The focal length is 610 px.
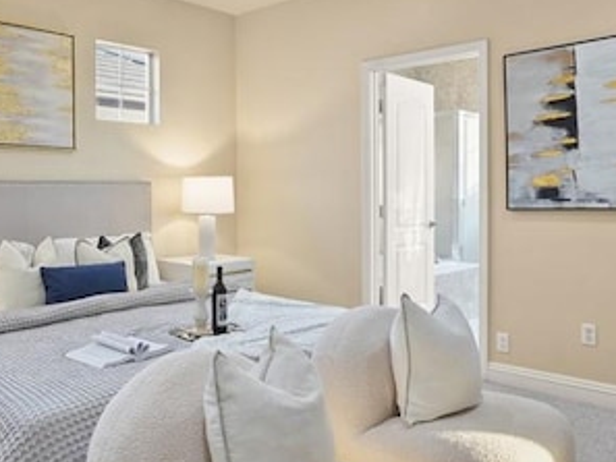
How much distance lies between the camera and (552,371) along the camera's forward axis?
3.92 m

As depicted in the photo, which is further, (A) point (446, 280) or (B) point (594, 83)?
(A) point (446, 280)

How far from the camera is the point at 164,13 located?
4.63 m

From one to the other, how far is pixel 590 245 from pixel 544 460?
1.82 metres

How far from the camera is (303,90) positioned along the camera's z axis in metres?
4.87

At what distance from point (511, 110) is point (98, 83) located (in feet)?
9.06

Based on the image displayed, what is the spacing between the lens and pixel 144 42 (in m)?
4.49

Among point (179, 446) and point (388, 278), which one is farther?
point (388, 278)

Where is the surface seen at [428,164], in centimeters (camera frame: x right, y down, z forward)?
(93, -55, 520)

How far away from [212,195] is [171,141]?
0.59 metres

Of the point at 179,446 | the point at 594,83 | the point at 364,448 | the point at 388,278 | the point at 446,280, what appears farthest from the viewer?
the point at 446,280

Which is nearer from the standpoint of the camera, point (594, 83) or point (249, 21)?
point (594, 83)

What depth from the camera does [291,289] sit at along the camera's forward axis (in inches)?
198

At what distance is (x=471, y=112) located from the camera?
6.86 meters

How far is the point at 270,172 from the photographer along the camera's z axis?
5100 millimetres

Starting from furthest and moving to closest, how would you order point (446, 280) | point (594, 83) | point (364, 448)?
point (446, 280) > point (594, 83) > point (364, 448)

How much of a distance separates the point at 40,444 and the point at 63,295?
1.53m

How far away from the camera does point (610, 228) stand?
12.1ft

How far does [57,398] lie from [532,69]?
3.23 meters

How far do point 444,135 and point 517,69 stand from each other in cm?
301

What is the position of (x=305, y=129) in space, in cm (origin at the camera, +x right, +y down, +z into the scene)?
(-4, -82, 488)

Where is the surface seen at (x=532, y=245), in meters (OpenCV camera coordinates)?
(1.29, 0.07, 3.93)

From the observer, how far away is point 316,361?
2.34 m
